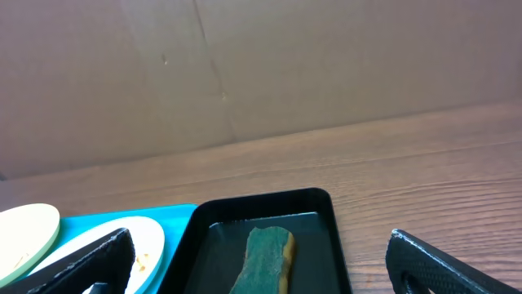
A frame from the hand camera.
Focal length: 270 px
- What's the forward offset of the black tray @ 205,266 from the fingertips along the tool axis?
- Around 15.8 centimetres forward.
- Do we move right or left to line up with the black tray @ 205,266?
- Left, as far as I can tell.
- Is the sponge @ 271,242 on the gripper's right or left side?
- right
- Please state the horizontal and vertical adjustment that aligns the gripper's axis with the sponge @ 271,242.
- It's 1.3 centimetres right and 15.3 centimetres down in the gripper's frame.
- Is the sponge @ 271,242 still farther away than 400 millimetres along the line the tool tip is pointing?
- no
